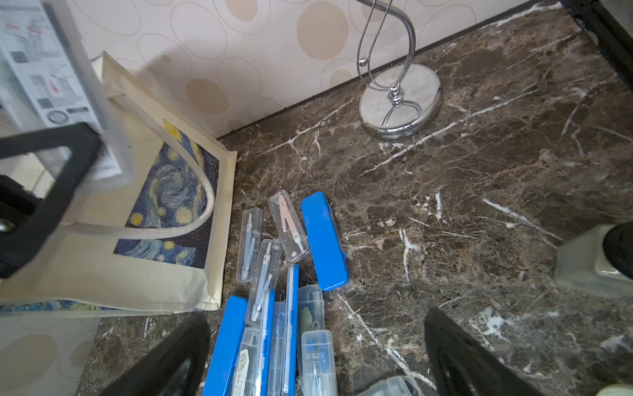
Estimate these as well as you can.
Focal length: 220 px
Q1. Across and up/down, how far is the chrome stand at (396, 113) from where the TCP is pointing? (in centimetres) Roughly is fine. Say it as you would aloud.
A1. right by fourteen centimetres and up by four centimetres

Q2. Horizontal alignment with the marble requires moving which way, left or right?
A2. right

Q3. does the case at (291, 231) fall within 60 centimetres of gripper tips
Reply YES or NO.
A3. YES

